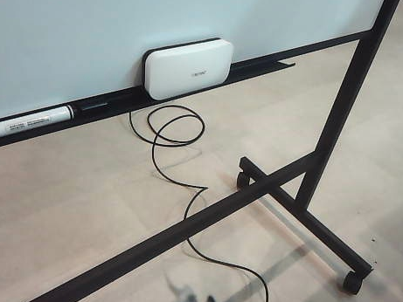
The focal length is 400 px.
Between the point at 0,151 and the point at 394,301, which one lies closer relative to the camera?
the point at 394,301

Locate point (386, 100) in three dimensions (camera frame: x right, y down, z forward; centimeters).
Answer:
(94.9, -26.0, 197.5)

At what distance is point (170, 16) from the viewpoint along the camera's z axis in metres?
0.475

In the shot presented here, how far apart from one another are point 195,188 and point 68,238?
41.5 centimetres

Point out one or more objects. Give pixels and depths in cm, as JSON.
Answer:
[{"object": "white eraser", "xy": [188, 68], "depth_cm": 50.1}, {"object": "black wheeled stand leg", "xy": [300, 213], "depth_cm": 117.1}]

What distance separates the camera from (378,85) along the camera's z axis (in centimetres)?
209.5

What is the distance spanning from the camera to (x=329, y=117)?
38.14 inches

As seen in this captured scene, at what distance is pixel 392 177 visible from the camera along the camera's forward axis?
1495 mm

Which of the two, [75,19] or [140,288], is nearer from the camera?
[75,19]

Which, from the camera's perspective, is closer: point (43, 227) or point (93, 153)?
point (43, 227)

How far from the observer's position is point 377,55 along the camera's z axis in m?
2.393

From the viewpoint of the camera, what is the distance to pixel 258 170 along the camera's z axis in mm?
1291

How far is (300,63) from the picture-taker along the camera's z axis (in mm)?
2168

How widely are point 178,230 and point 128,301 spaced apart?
1.166 ft

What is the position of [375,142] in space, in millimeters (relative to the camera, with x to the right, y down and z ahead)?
(757, -40, 1673)

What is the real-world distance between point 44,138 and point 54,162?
13.5 centimetres

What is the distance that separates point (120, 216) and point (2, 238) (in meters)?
0.309

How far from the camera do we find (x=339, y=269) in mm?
1142
